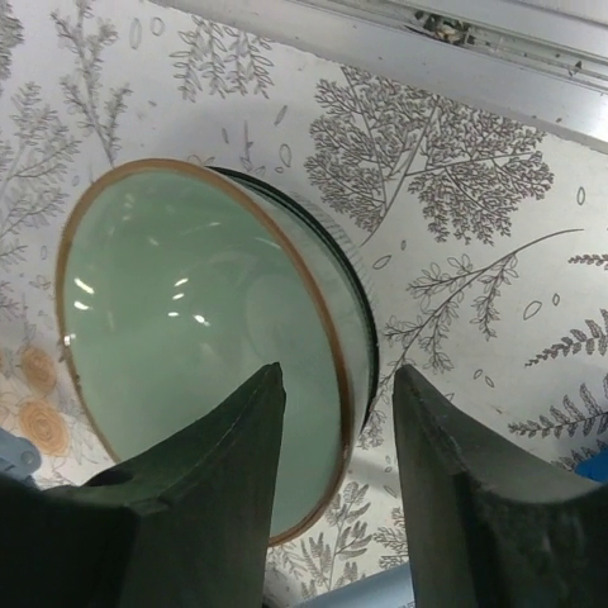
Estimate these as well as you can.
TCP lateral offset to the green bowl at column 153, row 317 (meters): left: 0.061
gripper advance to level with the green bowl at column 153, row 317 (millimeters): 33
